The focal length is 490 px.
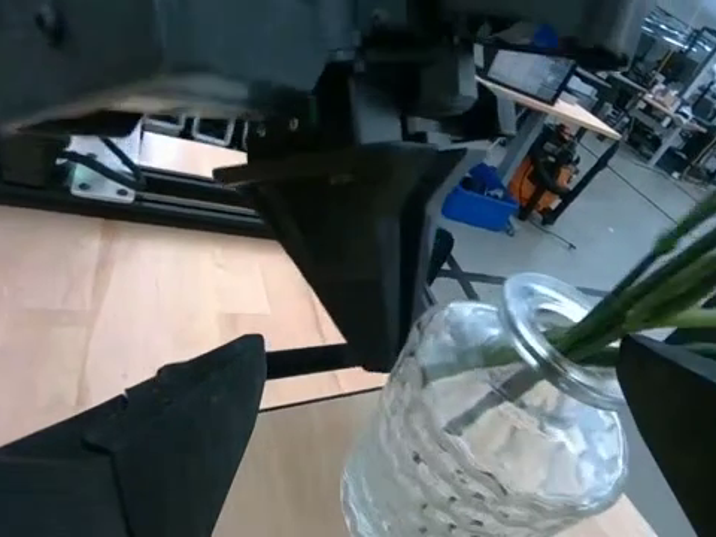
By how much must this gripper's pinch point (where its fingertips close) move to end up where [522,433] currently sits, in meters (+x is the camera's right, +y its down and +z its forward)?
(0.029, 0.029, 0.029)

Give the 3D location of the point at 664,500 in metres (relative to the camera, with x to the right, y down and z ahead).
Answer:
(1.114, 0.844, 1.656)

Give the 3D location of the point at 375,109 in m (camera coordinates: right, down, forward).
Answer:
(0.005, -0.040, 0.122)

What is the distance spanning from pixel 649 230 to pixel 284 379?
4486 mm

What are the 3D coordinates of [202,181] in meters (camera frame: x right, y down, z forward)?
(-0.167, -0.094, 0.533)

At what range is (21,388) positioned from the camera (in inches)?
12.49

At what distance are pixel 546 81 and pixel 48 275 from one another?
8.164 ft

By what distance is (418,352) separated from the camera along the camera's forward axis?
15.8cm

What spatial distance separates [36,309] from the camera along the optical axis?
364mm

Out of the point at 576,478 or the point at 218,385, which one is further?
the point at 576,478

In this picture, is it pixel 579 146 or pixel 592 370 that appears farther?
pixel 579 146

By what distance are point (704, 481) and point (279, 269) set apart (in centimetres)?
44.7

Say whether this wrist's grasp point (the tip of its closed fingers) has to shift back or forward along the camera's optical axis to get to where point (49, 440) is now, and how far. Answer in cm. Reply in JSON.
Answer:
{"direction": "back", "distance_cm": 4.4}

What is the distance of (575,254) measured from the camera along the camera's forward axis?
9.991ft

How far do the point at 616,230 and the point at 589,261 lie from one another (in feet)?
2.990

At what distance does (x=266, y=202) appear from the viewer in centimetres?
14.9

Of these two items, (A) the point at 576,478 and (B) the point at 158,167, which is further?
(B) the point at 158,167

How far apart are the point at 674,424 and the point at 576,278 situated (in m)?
2.973

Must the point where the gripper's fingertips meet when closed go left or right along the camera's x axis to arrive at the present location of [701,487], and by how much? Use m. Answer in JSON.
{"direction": "right", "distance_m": 0.040}

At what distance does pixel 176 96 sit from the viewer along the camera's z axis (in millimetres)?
80

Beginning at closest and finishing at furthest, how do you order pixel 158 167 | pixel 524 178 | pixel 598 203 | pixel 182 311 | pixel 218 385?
pixel 218 385, pixel 182 311, pixel 158 167, pixel 524 178, pixel 598 203

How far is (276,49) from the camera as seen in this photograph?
85 mm

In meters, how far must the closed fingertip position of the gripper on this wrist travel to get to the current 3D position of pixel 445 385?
0.045

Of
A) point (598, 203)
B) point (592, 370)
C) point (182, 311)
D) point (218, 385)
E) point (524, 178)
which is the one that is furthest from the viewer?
point (598, 203)

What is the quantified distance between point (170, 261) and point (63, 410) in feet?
0.547

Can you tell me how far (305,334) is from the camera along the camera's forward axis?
0.442 metres

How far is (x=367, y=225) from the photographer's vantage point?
0.455 ft
